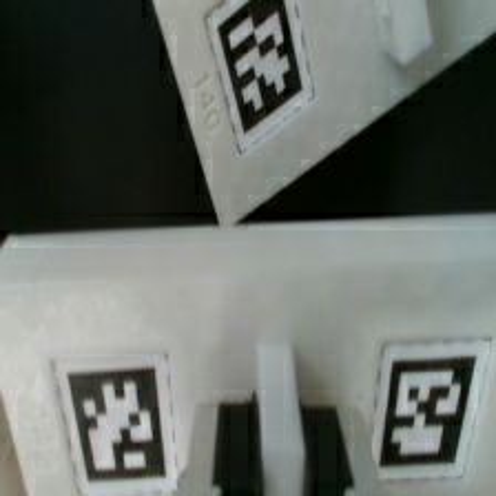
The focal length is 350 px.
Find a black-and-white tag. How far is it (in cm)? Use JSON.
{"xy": [428, 395], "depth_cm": 11.0}
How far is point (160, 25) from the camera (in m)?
0.106
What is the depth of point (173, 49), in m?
0.107
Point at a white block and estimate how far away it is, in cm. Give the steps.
Pixel: (406, 29)
Edge pixels: (382, 33), (430, 27)
Span in the image = sqrt((430 - 382)^2 + (33 - 27)^2) = 48 px
Real span ≈ 1.3 cm
Depth = focal length * real span / span in the image = 350 * 1.3 / 48 = 9.5 cm
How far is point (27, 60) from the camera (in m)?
0.119
